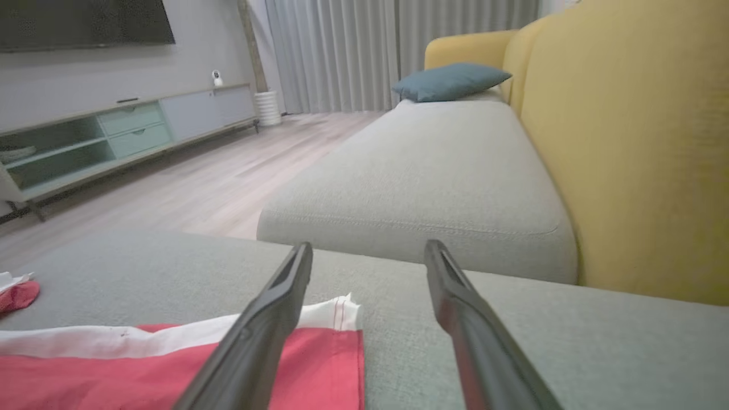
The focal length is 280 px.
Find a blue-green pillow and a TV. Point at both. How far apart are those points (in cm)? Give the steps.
Blue-green pillow: pixel (446, 83), depth ≈ 134.6 cm
TV: pixel (97, 27), depth ≈ 181.3 cm
Offset across the image ≈ 234.8 cm
Depth offset = 181.3 - 134.6 = 46.7 cm
Straight-line distance = √(offset across the image² + depth offset²) = √(234.8² + 46.7²) = 239.4 cm
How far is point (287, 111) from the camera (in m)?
3.998
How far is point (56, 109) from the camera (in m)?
1.726
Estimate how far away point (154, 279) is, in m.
0.304
